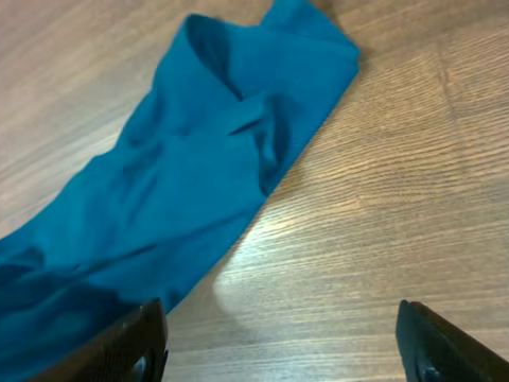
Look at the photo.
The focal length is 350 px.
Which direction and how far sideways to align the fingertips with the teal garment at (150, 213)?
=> 0.125 meters to the left
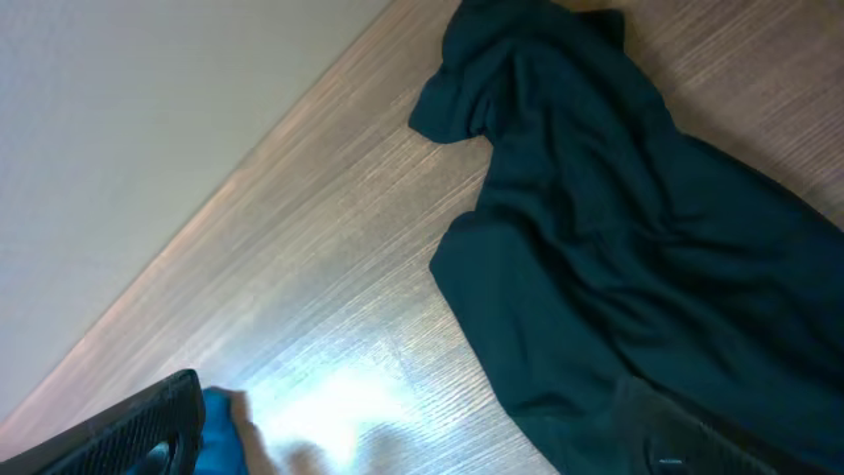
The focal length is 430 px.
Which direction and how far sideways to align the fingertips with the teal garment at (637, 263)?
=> 0.143 meters to the right
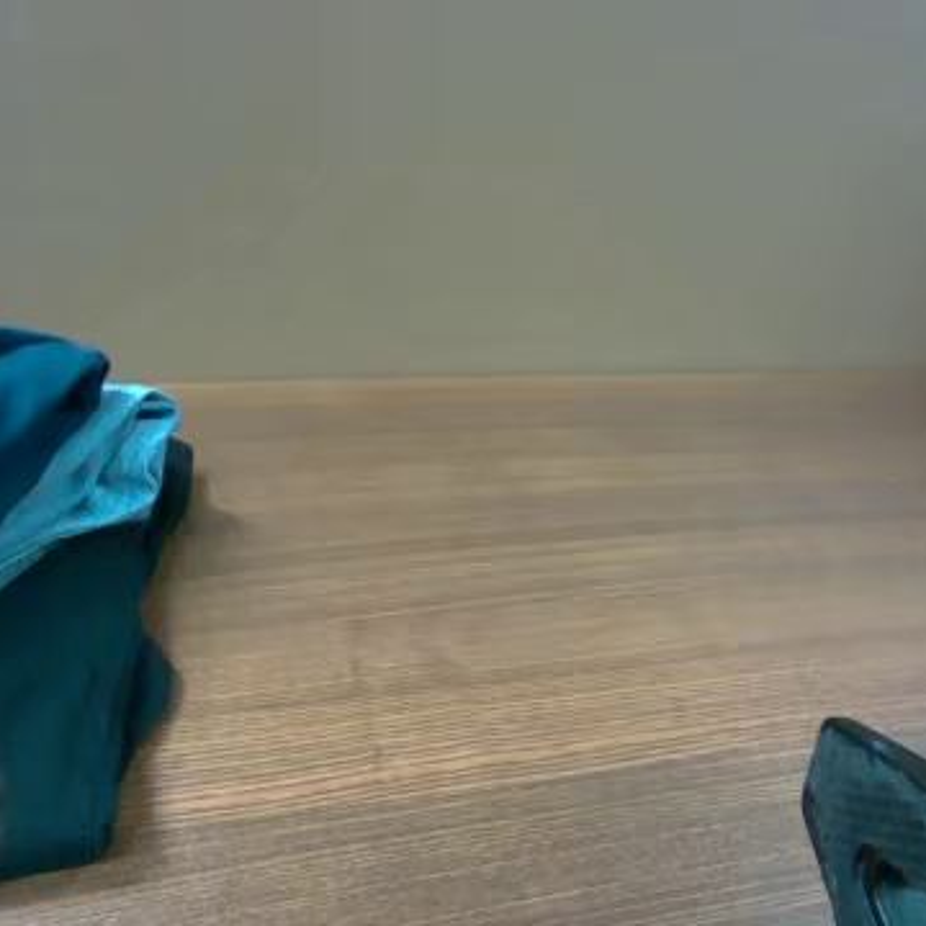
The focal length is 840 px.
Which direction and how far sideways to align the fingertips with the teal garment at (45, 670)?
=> 0.132 meters to the left
